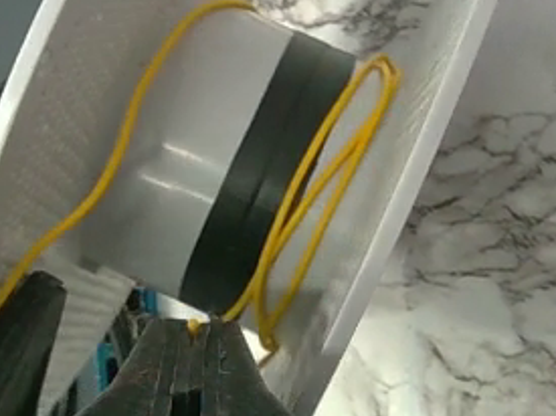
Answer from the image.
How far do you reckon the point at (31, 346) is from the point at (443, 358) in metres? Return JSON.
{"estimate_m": 0.196}

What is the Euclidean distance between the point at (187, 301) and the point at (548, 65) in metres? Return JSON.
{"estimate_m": 0.151}

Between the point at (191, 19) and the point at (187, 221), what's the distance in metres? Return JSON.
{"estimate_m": 0.048}

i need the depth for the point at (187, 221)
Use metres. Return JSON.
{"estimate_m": 0.184}

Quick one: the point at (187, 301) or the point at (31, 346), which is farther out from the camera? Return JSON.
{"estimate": "point at (187, 301)"}

